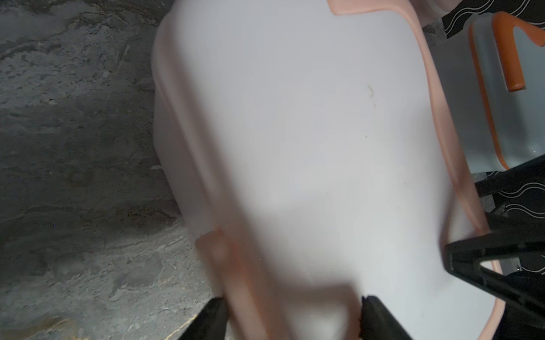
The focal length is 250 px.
Q: From where this photo was taken, how far away is the spot at pixel 325,327?
A: approximately 88 mm
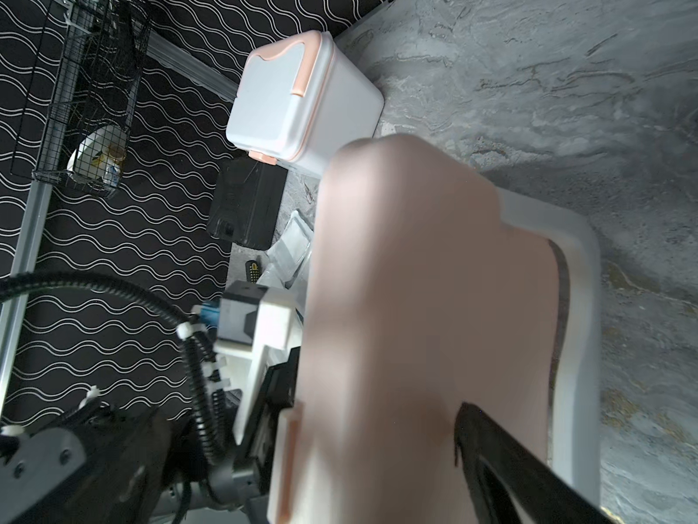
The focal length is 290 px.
Q: From where this photo was taken, how far away is the spot at pixel 139,377?
A: approximately 637 mm
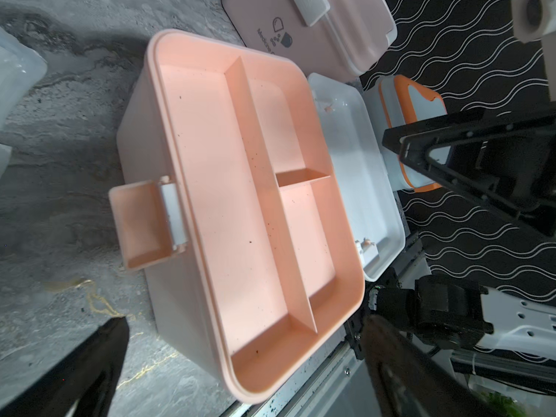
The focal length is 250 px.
Q: From where this photo was taken, how far away is the spot at pixel 240,230?
A: approximately 180 mm
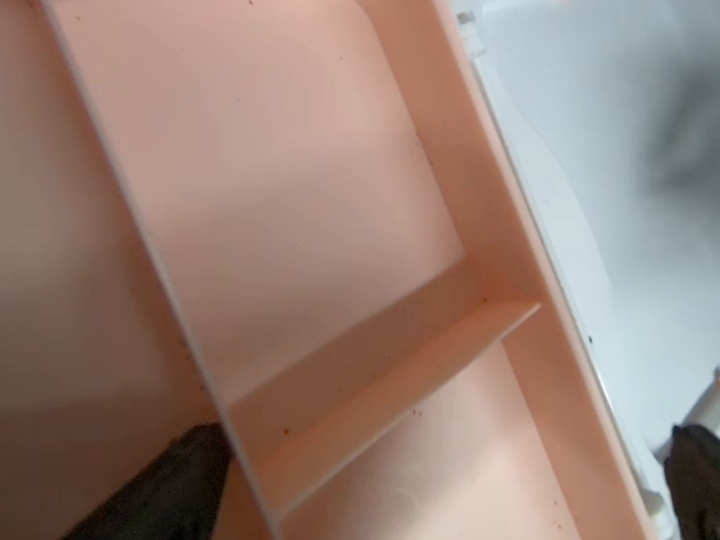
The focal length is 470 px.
Q: From where this photo was taken, how far away is the spot at pixel 212,465?
A: approximately 105 mm
